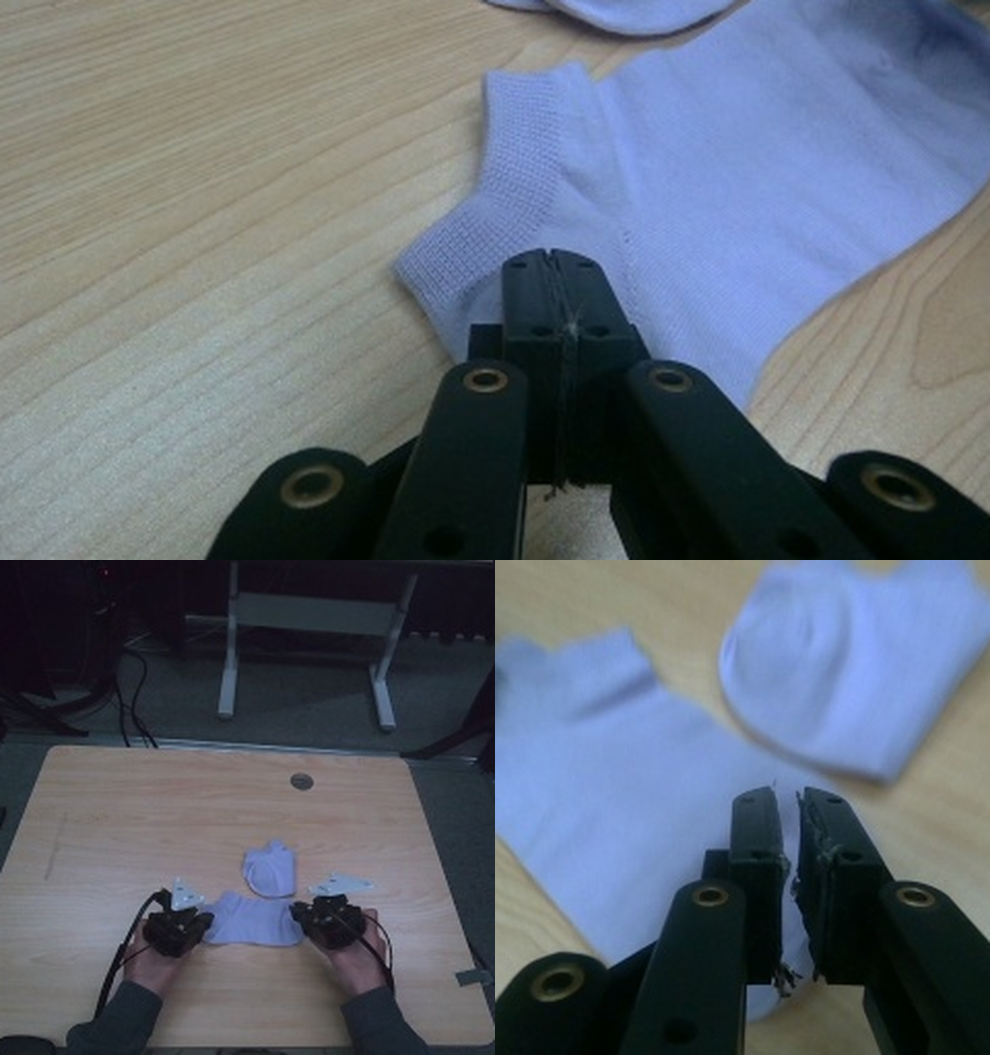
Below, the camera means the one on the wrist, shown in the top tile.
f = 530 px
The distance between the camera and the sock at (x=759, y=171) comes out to 137 millimetres.
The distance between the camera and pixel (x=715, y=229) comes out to 126 millimetres.
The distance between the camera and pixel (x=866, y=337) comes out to 121 millimetres.
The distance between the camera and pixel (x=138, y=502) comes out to 91 millimetres.
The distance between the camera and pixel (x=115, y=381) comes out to 99 millimetres.
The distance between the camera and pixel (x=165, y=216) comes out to 116 millimetres.
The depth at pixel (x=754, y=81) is 150 millimetres.
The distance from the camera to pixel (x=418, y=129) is 135 millimetres.
